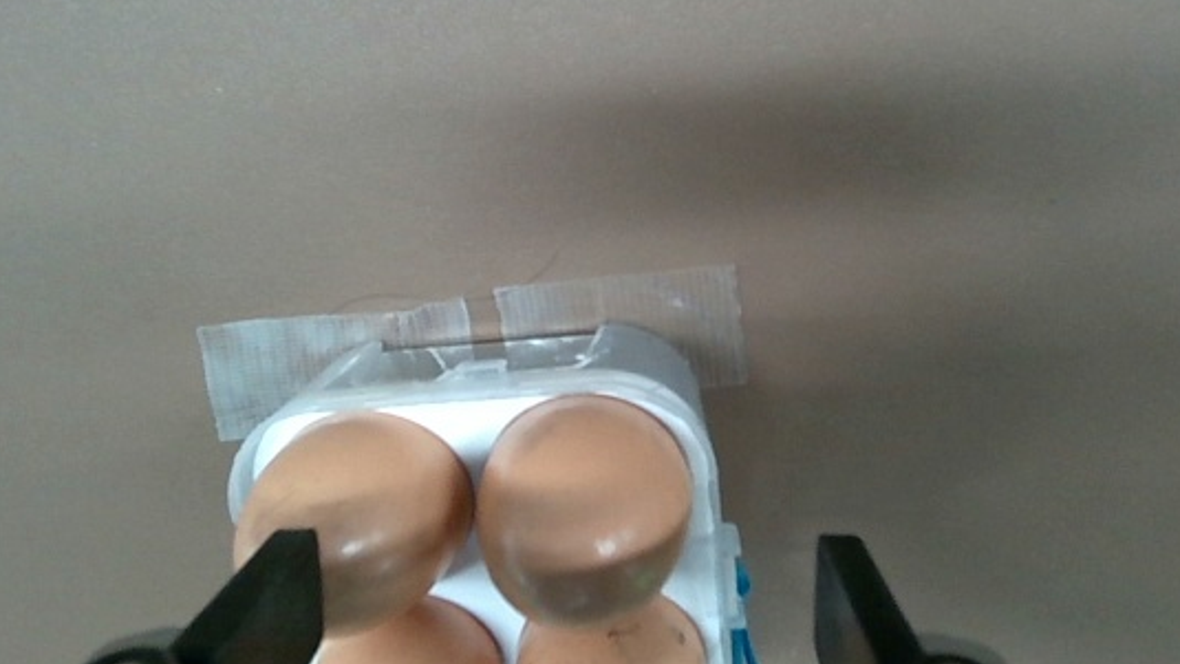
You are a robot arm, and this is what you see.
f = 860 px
The camera is separated from the orange-brown egg at (590, 506) by 15.6 cm.
The estimated width of the orange-brown egg at (590, 506) is 4.1 cm.
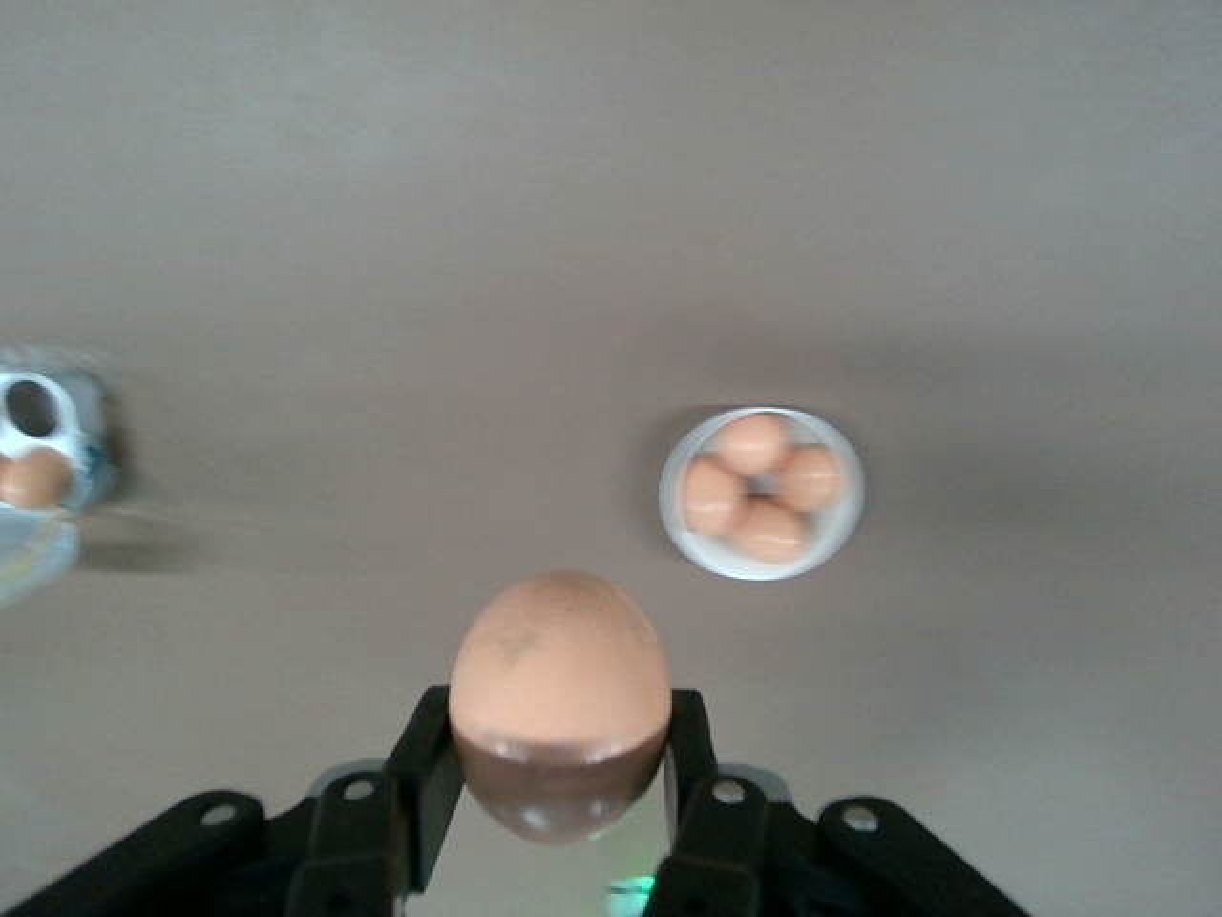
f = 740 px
The camera is separated from the egg at (558, 665) by 14.0 cm.
The estimated width of the egg at (558, 665) is 4.3 cm.
